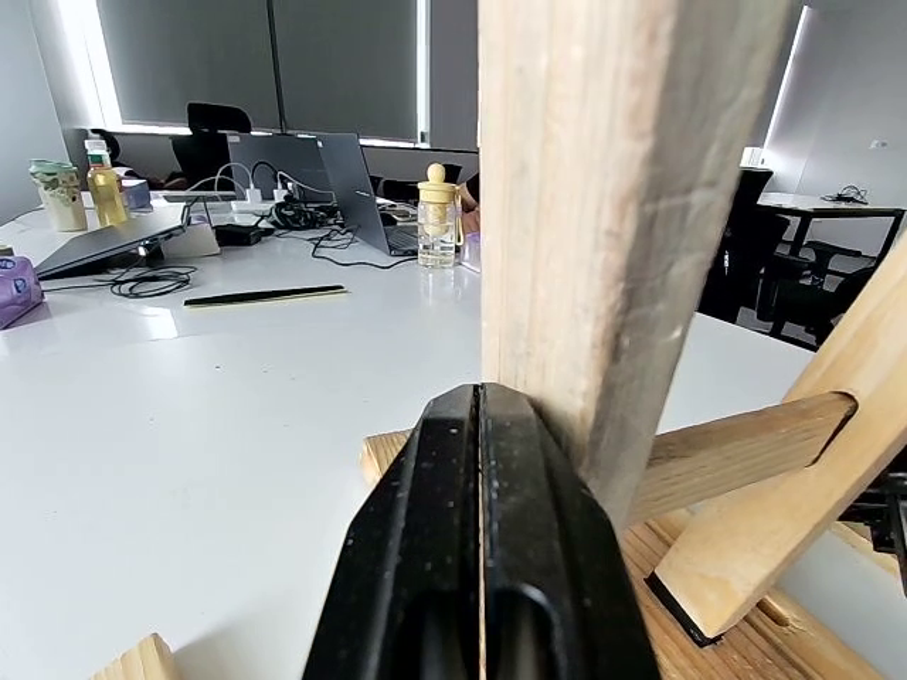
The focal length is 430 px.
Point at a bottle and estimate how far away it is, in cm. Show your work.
Location: (440, 225)
Endpoints: (418, 215), (458, 215)
Size in pixels = 458 - 418 = 40 px
Actual size ≈ 7.7 cm
Distance = focal length · actual size / size in pixels = 430 · 7.7 / 40 = 82.8 cm
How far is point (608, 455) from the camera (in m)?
0.088
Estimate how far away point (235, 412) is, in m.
0.368
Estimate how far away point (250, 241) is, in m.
0.936
